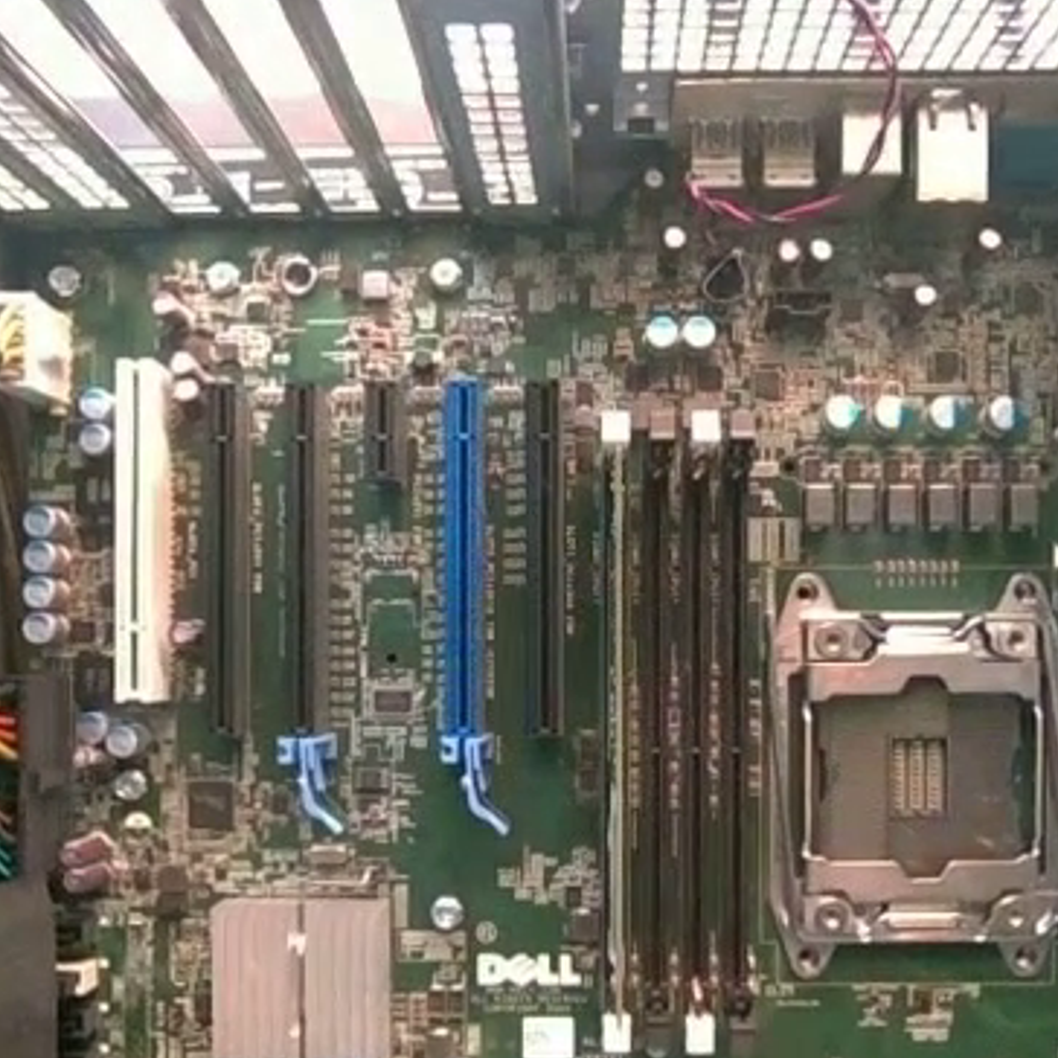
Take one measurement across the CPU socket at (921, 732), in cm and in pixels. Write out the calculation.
Actual size: about 8.4 cm
Edge pixels: (921, 614), (921, 943)
Apparent size = 943 - 614 = 329 px
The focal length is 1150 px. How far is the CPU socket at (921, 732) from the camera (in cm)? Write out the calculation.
Depth = focal length * actual size / apparent size = 1150 * 8.4 / 329 = 29.4 cm
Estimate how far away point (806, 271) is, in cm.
29.4
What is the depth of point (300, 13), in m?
0.201
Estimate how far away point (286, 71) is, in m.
0.222
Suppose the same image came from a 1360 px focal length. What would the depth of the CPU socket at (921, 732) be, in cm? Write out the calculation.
Depth = focal length * actual size / apparent size = 1360 * 8.4 / 329 = 34.7 cm
